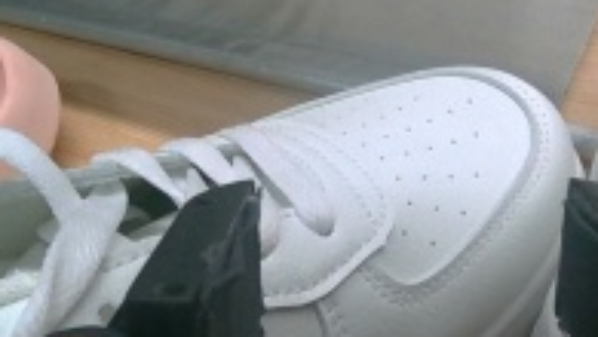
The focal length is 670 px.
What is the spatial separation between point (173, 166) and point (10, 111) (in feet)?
0.41

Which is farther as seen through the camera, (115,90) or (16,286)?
(115,90)

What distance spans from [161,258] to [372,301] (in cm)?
6.9

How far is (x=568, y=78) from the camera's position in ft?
0.88

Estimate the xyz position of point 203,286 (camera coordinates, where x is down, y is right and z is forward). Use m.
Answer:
(0.013, -0.010, 0.075)

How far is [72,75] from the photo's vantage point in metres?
0.33

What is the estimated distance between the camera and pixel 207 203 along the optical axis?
99mm

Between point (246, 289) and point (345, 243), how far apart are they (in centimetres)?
5.5

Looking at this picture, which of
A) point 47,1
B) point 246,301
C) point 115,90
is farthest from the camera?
point 47,1

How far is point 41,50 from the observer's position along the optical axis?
13.97 inches

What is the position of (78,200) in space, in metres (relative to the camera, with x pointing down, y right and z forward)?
(0.006, -0.043, 0.134)

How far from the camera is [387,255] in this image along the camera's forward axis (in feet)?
0.48

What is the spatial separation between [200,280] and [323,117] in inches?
4.56

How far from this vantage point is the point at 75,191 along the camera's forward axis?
0.444 ft

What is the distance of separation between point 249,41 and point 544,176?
19.1 cm

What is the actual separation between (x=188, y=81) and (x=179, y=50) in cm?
2.1

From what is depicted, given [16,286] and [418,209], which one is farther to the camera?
[418,209]

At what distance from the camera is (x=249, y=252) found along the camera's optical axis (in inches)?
3.66

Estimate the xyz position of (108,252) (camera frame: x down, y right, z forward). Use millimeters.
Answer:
(15, -34, 121)

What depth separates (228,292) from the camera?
0.267 ft

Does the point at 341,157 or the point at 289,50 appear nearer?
the point at 341,157

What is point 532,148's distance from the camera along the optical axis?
170mm

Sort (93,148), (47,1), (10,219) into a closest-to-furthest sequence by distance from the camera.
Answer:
(10,219), (93,148), (47,1)
